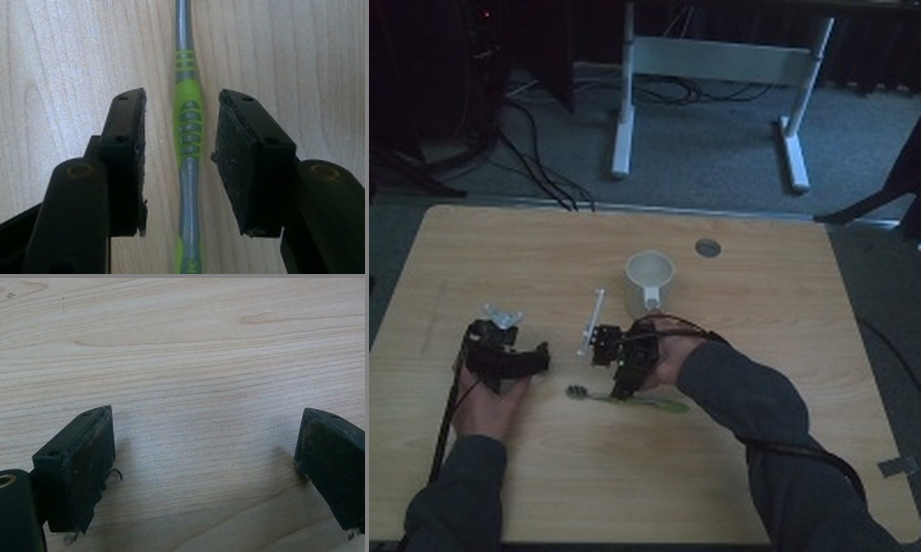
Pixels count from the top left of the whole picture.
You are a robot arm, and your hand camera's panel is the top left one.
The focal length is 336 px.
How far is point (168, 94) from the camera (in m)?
0.150
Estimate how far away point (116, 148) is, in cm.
7.3
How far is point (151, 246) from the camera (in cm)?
16.0
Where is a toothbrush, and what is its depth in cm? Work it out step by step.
Position in the image: (187, 126)
Edges: (173, 103), (202, 103)
Size in pixels = 202 - 173 = 29 px
Actual size ≈ 1.2 cm
Distance from the camera = focal length · actual size / size in pixels = 336 · 1.2 / 29 = 13.9 cm
